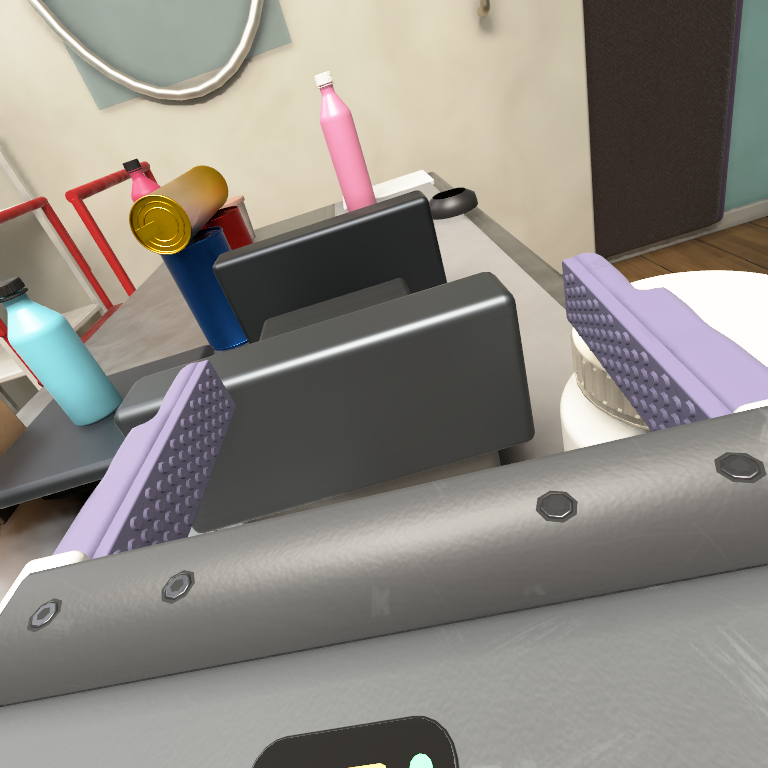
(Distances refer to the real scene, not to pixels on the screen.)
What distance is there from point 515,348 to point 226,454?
15.3 centimetres

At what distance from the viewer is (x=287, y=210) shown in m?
1.85

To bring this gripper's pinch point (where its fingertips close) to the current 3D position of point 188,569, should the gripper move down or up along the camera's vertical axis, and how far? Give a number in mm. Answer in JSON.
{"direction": "down", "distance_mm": 40}

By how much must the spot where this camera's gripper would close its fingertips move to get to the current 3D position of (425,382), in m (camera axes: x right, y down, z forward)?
(0.020, 0.014, 0.082)

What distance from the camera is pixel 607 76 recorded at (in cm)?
173.1

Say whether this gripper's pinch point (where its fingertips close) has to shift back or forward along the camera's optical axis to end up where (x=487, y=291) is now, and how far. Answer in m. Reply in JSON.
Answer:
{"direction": "forward", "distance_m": 0.072}

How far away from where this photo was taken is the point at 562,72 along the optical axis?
1.69 metres

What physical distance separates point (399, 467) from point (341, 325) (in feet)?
0.27

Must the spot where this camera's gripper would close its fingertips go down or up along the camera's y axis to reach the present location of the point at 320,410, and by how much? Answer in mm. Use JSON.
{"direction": "down", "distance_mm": 27}

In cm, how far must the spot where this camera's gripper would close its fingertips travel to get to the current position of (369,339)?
7.0

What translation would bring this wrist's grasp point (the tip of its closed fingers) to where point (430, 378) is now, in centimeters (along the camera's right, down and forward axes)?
(2.2, 1.2, 8.1)

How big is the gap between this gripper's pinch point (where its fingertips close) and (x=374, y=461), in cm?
11.9

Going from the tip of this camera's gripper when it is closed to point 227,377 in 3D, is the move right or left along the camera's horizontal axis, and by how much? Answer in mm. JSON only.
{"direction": "left", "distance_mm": 74}

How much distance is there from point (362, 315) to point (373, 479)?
8.9cm

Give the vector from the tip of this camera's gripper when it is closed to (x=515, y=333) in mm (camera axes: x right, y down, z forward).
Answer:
(61, -9, 73)

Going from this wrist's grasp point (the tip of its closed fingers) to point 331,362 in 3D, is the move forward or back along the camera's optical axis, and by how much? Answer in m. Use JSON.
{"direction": "forward", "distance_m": 0.071}

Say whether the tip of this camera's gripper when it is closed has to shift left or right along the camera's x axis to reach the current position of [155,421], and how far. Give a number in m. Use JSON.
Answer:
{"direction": "left", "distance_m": 0.061}

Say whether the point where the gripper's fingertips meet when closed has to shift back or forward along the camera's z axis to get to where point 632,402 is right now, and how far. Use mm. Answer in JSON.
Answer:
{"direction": "back", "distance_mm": 42}

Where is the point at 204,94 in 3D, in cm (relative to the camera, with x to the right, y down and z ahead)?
(-59.6, -96.1, 160.4)

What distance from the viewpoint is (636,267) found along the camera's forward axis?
207.8cm
